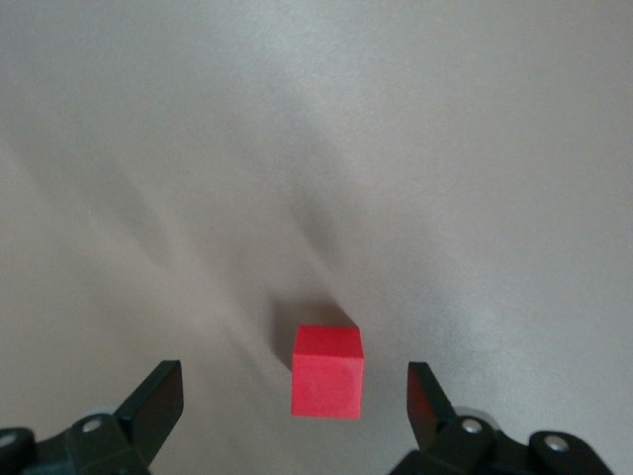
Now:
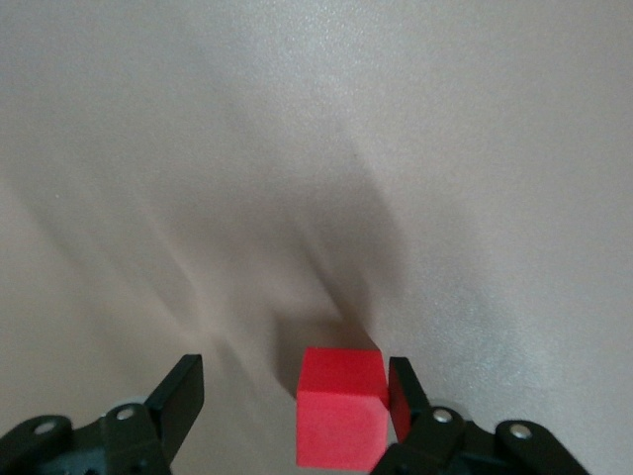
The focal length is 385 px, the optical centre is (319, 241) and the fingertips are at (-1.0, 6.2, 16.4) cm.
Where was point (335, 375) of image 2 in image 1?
[322, 344]
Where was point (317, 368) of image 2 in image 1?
[308, 339]
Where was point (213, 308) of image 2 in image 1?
[214, 292]
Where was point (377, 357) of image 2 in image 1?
[355, 331]
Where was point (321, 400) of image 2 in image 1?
[311, 362]
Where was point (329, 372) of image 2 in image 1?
[318, 342]
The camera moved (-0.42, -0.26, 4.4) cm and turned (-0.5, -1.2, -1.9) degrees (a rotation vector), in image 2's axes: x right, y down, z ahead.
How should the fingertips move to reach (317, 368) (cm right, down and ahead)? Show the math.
In image 1: (308, 339)
Lens distortion: small
Corrected for the turn = (308, 339) rotated by (0.5, 1.2, 1.9) degrees = (313, 335)
Shift in y = 335 − 368 = -33 px
Pixels from centre = 335 − 241 = 94 px
Depth = (focal length × move down − pixels from centre × move ahead) ÷ shift = (385 × (-0.26) − 94 × 4.4) ÷ (-33) = (-100.1 − 413.6) ÷ (-33) = -513.7 ÷ (-33) = 15.6 cm
Right of the camera = (x − centre x) × depth ÷ focal length = (317 − 319) × 15.6 ÷ 385 = -0.1 cm
Down from the camera = (y − centre y) × depth ÷ focal length = (368 − 241) × 15.6 ÷ 385 = 5.1 cm
Offset = (right, down, depth) − fingertips = (-0.1, 5.1, 15.6) − (-1.0, 6.2, 16.4) = (0.9, -1.1, -0.8) cm
Between the fingers? maybe
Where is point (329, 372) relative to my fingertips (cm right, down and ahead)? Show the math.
In image 1: (318, 342)
Lens distortion: small
Corrected for the turn = (318, 342) rotated by (0.5, 1.2, 1.9) degrees = (323, 338)
Shift in y = 338 − 372 = -34 px
Pixels from centre = 338 − 241 = 97 px
Depth = (focal length × move down − pixels from centre × move ahead) ÷ shift = (385 × (-0.26) − 97 × 4.4) ÷ (-34) = (-100.1 − 426.8) ÷ (-34) = -526.9 ÷ (-34) = 15.5 cm
Right of the camera = (x − centre x) × depth ÷ focal length = (329 − 319) × 15.5 ÷ 385 = 0.4 cm
Down from the camera = (y − centre y) × depth ÷ focal length = (372 − 241) × 15.5 ÷ 385 = 5.3 cm
Offset = (right, down, depth) − fingertips = (0.4, 5.3, 15.5) − (-1.0, 6.2, 16.4) = (1.4, -0.9, -0.9) cm
Between the fingers? yes
